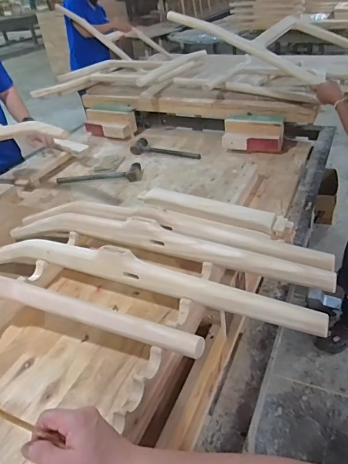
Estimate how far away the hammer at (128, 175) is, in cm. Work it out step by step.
Edge pixels: (57, 184), (141, 167)
Actual span parallel to the image plane ≈ 34.3 cm
Span in the image = √((141 - 57)² + (184 - 167)²) = 86 px
Focal length ≈ 370 px
Distance = focal length × actual span / span in the image = 370 × 34.3 / 86 = 147.6 cm
